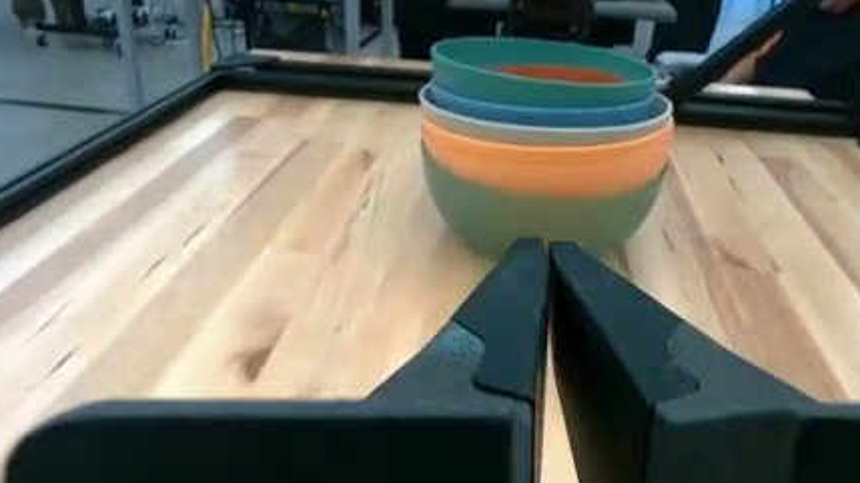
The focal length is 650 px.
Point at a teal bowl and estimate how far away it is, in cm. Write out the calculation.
Location: (492, 217)
Opposite edges: (434, 200), (641, 222)
Size in pixels = √((641 − 434)² + (222 − 200)²) = 208 px
Physical size ≈ 13.5 cm
Depth = focal length × physical size / size in pixels = 650 × 13.5 / 208 = 42.2 cm
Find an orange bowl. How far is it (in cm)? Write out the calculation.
Location: (558, 171)
Opposite edges: (433, 157), (665, 161)
Size in pixels = √((665 − 433)² + (161 − 157)²) = 232 px
Physical size ≈ 14.6 cm
Depth = focal length × physical size / size in pixels = 650 × 14.6 / 232 = 40.9 cm
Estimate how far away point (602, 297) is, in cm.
8.2
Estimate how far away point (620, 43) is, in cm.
105.2
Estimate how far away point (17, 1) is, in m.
4.049
